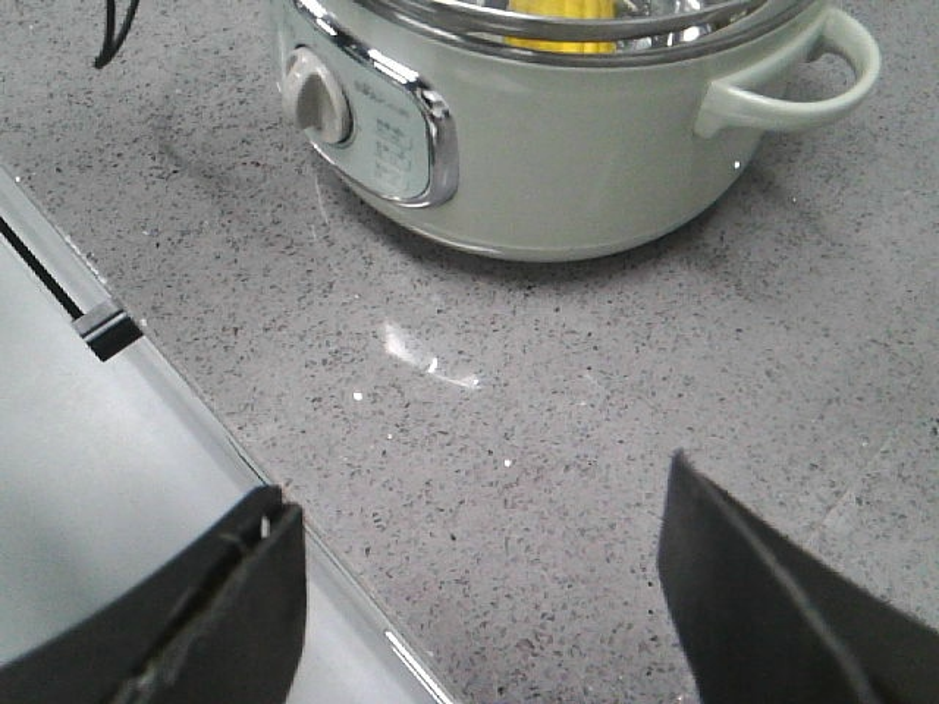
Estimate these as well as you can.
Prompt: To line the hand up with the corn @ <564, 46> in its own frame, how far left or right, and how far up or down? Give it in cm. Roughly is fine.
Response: Move the gripper 3 cm to the right and 8 cm up.

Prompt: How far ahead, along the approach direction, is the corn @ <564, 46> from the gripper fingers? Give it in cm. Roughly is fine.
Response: 16 cm.

